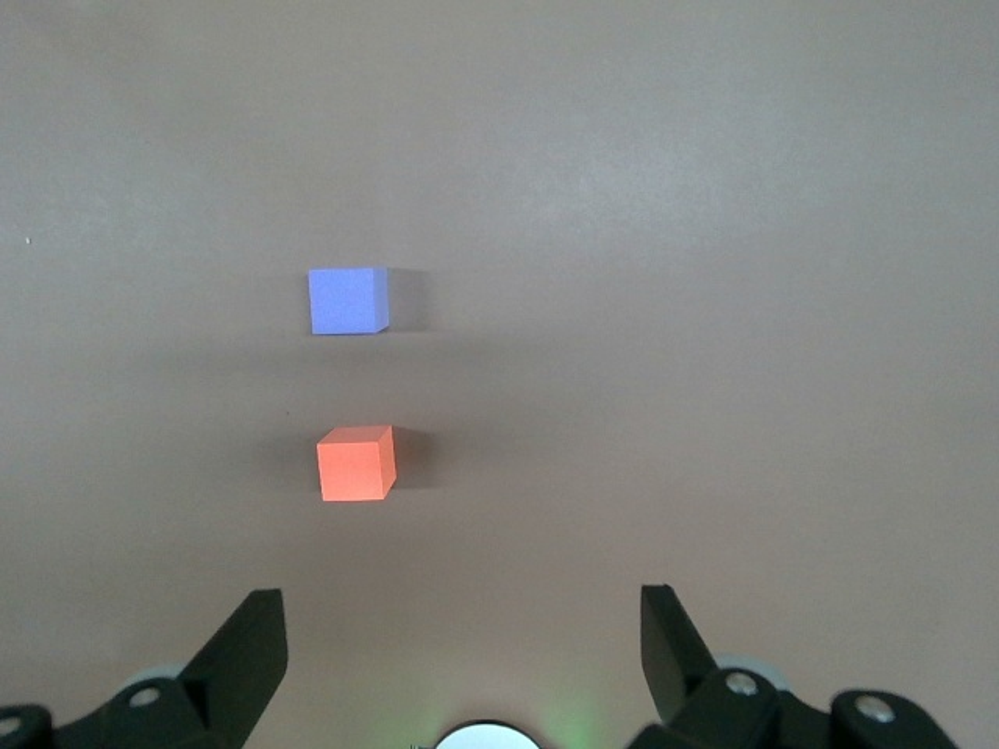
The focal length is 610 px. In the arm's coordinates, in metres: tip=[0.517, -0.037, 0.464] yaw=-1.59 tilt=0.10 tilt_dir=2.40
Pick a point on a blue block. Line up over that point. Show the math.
Blue block: at (348, 297)
Where the gripper would land: (518, 348)
Error right in the picture ≈ -0.155 m
Error up in the picture ≈ 0.057 m
Picture right, in the arm's axes = (cos(yaw), sin(yaw)) = (cos(-1.59), sin(-1.59)) = (-0.019, -1.000)
Picture up, in the arm's axes = (-sin(yaw), cos(yaw)) = (1.000, -0.019)
Move = error right · picture right + error up · picture up = -0.155 · (-0.019, -1.000) + 0.057 · (1.000, -0.019) = (0.060, 0.154) m
New position = tip + move = (0.517, -0.037) + (0.060, 0.154) = (0.577, 0.117) m
Length of the move = √(0.060² + 0.154²) = 0.165 m
Lined up already (within 0.02 m)? 0.165 ≥ 0.02, so no
